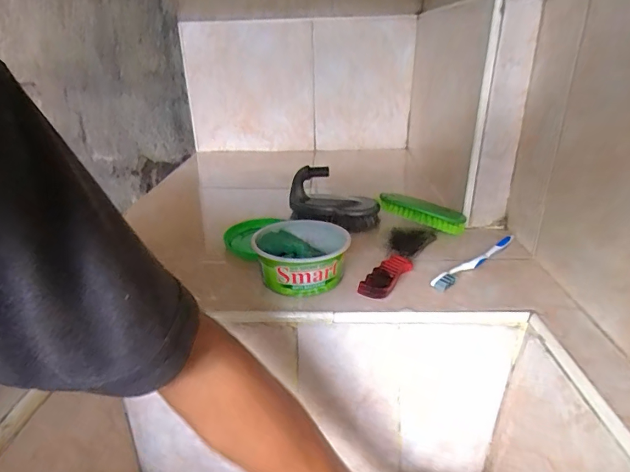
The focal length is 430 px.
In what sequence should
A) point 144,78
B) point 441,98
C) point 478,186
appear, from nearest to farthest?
point 478,186 < point 441,98 < point 144,78

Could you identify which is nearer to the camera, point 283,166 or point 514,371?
point 514,371

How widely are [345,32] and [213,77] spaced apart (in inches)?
13.67

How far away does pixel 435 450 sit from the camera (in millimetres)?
441

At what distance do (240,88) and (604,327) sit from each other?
38.32 inches

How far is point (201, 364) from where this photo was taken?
28.4cm

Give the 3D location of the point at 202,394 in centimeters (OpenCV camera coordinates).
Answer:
(-7.6, 10.7, 28.8)

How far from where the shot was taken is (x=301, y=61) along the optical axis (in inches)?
42.58

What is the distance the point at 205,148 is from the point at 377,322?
85.8cm

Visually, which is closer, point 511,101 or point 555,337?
point 555,337

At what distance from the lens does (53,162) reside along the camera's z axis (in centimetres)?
18.7

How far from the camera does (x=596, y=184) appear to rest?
444 millimetres

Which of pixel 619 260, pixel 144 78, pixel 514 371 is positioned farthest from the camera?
pixel 144 78

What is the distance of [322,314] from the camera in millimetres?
441

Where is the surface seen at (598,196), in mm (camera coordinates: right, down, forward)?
(292, -41, 439)

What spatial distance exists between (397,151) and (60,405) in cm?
95.2

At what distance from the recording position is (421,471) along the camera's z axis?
445mm

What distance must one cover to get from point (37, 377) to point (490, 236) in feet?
1.827

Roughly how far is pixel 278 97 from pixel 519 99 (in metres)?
0.686

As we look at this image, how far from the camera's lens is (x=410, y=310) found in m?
0.445

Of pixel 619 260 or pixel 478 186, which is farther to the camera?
pixel 478 186

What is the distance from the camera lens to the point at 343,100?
1110mm

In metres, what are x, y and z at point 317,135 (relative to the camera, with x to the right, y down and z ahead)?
(0.007, -0.269, 1.148)
